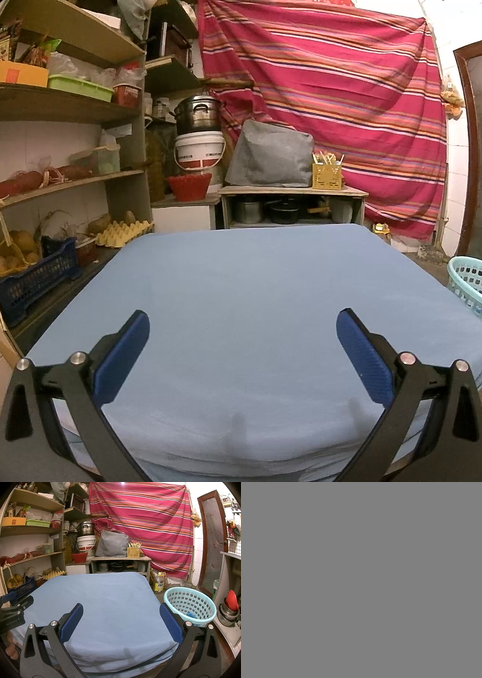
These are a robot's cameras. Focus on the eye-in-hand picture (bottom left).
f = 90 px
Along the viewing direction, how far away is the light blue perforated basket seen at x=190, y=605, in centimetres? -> Its depth is about 37.0 centimetres.
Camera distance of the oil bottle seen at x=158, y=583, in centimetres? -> It's roughly 132.6 centimetres from the lens.
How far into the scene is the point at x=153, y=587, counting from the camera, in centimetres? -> It's about 140.5 centimetres away.
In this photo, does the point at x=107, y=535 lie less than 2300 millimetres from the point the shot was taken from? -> Yep
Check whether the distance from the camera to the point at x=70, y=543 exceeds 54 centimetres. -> Yep
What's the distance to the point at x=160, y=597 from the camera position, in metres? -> About 1.253 metres from the camera.
